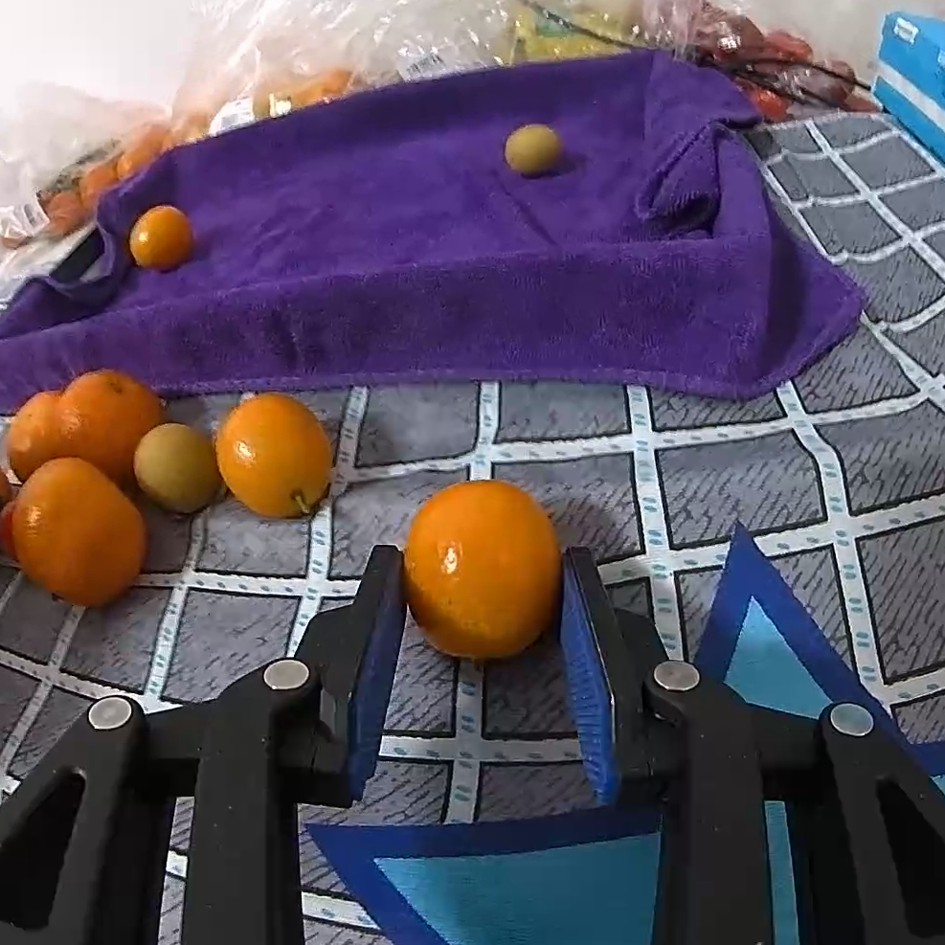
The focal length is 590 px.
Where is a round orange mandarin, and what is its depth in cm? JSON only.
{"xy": [483, 570], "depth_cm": 10.3}
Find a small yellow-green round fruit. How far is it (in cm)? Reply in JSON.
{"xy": [533, 148], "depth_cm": 24.1}
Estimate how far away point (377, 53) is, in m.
0.348
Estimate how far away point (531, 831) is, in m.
0.089
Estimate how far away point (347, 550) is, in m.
0.145
